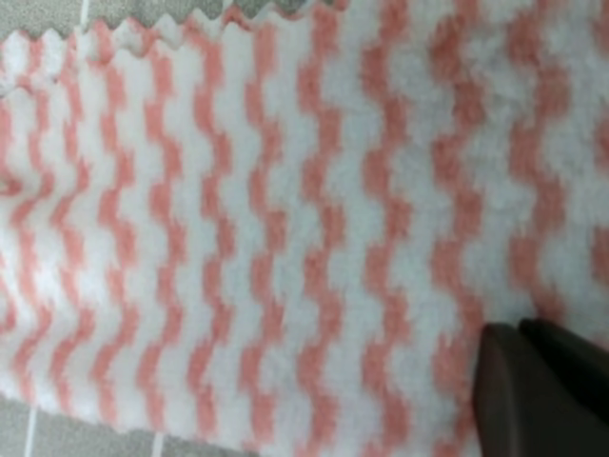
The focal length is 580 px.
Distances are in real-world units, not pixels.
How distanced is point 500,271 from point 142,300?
0.097m

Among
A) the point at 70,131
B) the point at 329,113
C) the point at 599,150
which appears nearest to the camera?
the point at 599,150

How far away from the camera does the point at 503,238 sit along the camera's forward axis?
12.6 centimetres

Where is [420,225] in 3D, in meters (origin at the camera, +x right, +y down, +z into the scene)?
(0.029, -0.005, 0.133)

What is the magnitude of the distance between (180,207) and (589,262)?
0.102m

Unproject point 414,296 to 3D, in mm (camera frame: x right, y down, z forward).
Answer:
(28, 12, 133)

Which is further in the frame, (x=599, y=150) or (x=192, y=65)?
(x=192, y=65)

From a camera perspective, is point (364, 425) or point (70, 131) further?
point (70, 131)

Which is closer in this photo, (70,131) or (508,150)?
(508,150)

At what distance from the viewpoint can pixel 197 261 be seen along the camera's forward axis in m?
0.158

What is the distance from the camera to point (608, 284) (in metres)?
0.119

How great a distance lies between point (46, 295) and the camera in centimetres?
18.1

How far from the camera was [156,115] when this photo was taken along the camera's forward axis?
0.165 metres

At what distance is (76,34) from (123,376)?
0.324ft

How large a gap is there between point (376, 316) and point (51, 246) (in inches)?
3.98

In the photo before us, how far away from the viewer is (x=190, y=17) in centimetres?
15.7

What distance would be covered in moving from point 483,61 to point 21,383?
159 mm

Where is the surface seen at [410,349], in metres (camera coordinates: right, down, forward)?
(0.026, 0.024, 0.132)

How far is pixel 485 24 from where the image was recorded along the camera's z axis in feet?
0.419

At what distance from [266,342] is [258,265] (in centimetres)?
2.0

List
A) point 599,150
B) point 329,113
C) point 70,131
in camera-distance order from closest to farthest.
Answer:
point 599,150 → point 329,113 → point 70,131

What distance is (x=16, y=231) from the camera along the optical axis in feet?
0.595

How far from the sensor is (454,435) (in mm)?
128
